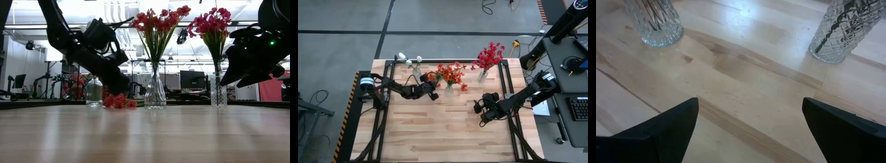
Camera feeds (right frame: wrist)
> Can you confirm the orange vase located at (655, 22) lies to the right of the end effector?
no
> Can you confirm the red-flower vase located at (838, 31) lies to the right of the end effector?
yes
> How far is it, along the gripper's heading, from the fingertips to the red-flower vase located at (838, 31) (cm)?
about 9.3 cm
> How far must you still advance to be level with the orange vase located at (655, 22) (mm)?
about 129 mm
